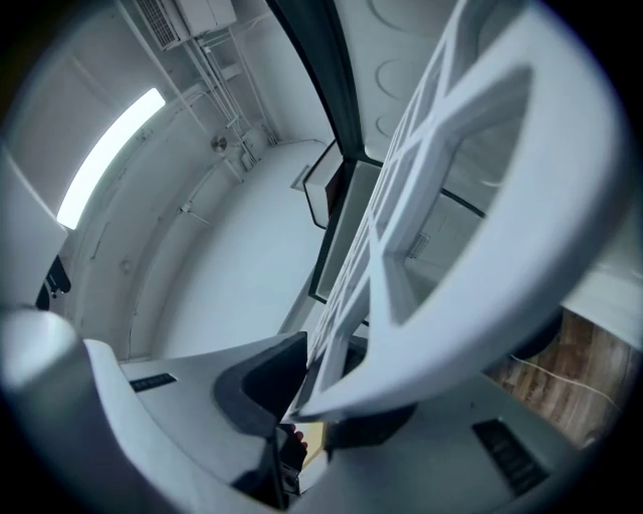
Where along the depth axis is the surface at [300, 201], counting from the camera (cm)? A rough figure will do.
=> approx. 163 cm
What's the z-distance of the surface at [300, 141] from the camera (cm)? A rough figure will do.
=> approx. 191 cm
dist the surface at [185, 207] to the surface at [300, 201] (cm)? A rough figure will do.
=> approx. 129 cm
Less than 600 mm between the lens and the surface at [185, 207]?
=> no
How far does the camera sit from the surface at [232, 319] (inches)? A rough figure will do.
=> approx. 54 in
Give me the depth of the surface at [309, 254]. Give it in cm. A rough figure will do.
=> approx. 145 cm
